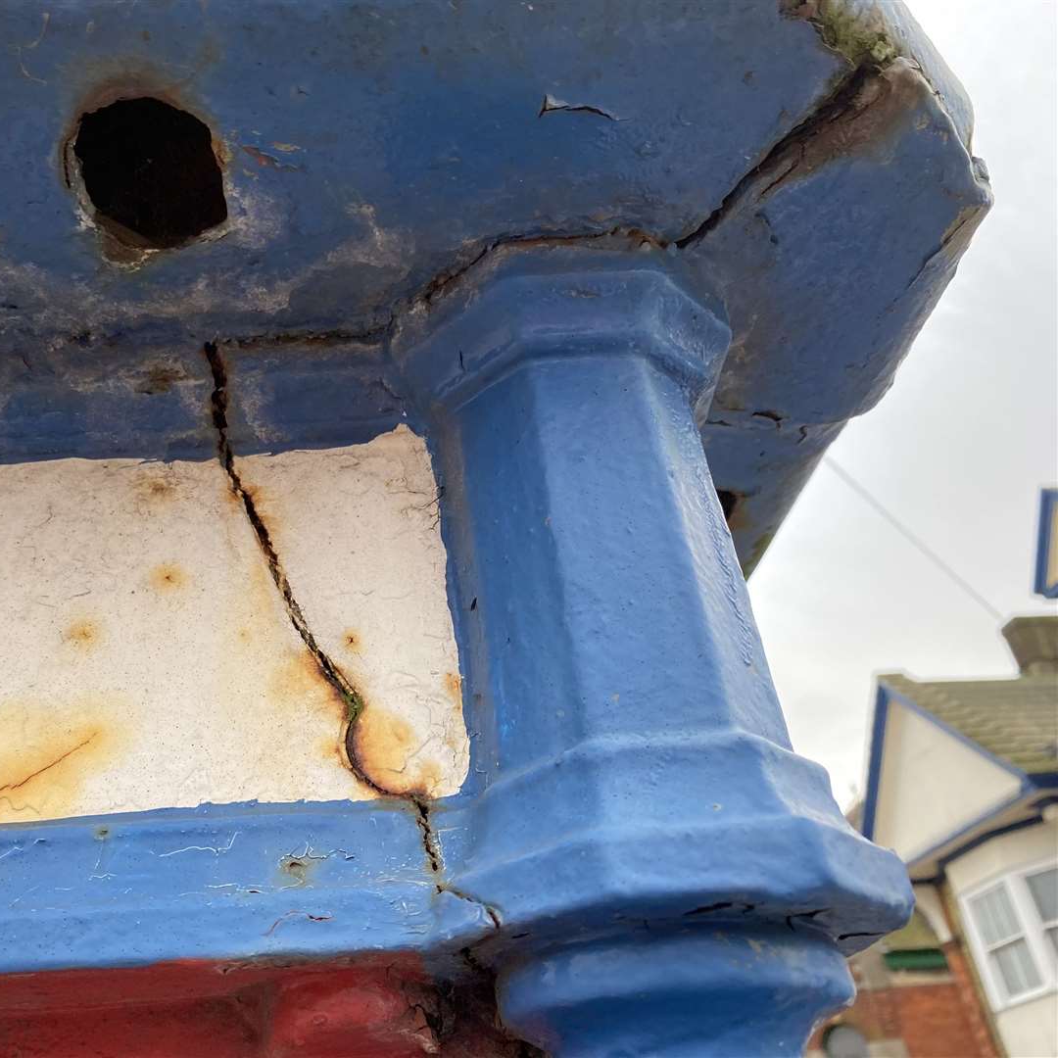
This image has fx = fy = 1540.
The camera is separated from the dark hole in metal at pixel 150,172 by 47 centimeters.
The range from the camera to the rusty crack at pixel 305,629 is 46 centimeters.
The photo places the column capital at a depth of 46 centimeters.
Measured in 3D, the distance from the column capital at pixel 558,319 to the spot at pixel 566,595 is 9 centimeters.
The camera sees the spot at pixel 639,522 at a depth of 43 centimeters.
The depth of the spot at pixel 387,47 is 40 centimeters.
Measured from the camera, the spot at pixel 537,74 is 41 centimeters away.
Seen from the camera, the spot at pixel 566,595 lies at a depth of 42 centimeters.
